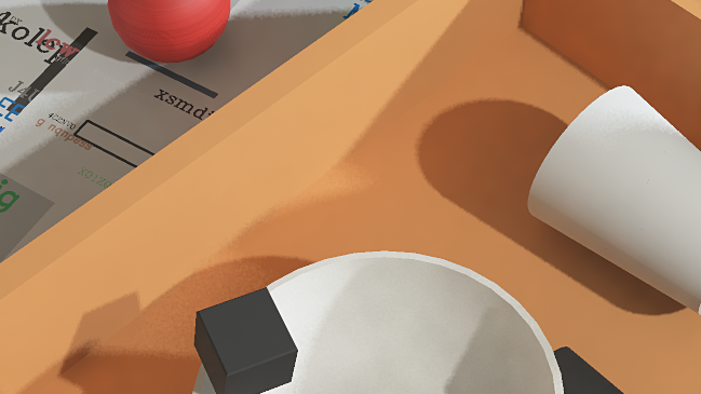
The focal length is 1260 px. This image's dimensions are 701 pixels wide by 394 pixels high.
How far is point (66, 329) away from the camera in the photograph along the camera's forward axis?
50.3 cm

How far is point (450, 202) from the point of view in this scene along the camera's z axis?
1.868 feet

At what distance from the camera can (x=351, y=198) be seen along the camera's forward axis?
57.1 cm

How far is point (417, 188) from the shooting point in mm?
574

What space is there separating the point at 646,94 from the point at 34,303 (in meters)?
0.297

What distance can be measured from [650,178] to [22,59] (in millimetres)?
318

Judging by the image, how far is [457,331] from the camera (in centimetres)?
49.2

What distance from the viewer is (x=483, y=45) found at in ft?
2.018

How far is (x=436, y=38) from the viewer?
0.577 m

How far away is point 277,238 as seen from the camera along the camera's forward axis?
22.02 inches

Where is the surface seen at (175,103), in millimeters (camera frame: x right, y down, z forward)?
(-85, -46, 610)

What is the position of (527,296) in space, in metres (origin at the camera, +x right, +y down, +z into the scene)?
(0.076, 0.043, 0.540)
